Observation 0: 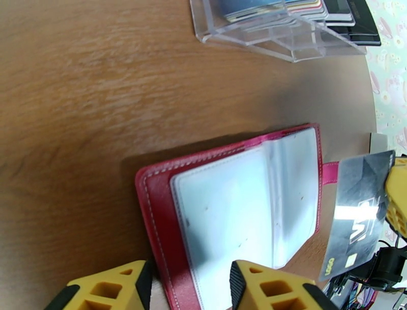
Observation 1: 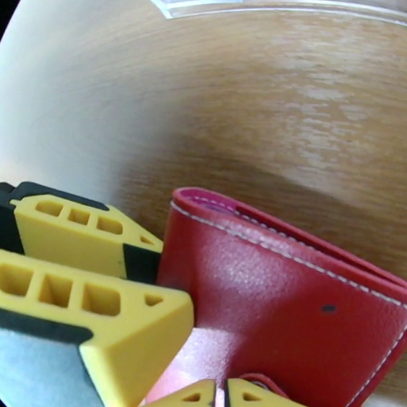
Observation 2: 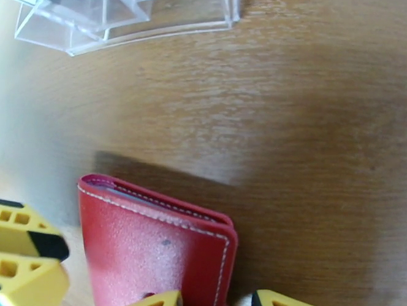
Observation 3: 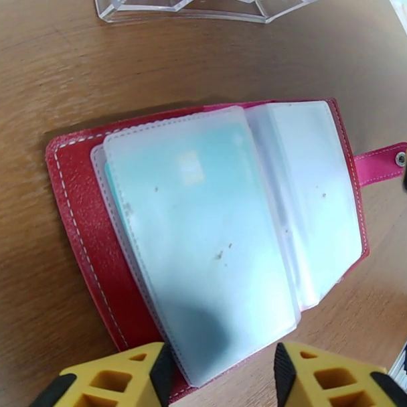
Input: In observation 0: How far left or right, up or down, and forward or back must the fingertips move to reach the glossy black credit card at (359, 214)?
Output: 0.099m right, 0.011m up and 0.013m forward
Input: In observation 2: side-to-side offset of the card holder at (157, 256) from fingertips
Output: 0.029m left
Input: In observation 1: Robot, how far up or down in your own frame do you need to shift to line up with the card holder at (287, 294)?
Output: 0.037m up
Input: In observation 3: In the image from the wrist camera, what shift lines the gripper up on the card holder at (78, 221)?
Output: 0.045m left and 0.048m up
